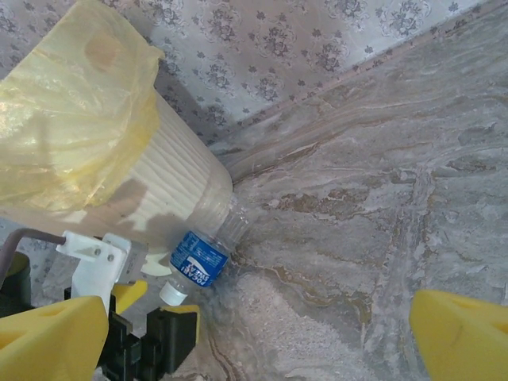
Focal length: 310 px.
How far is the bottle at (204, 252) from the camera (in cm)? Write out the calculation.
Real size ≈ 6.0 cm
Opposite edges: (184, 237), (223, 266)
Size in pixels = √((223 − 184)² + (266 − 237)²) = 49 px
Depth = focal length × real size ÷ size in pixels = 310 × 6.0 ÷ 49 = 38.0 cm
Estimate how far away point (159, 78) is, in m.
0.543
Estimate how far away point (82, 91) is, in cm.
27.8
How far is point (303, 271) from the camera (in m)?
0.343
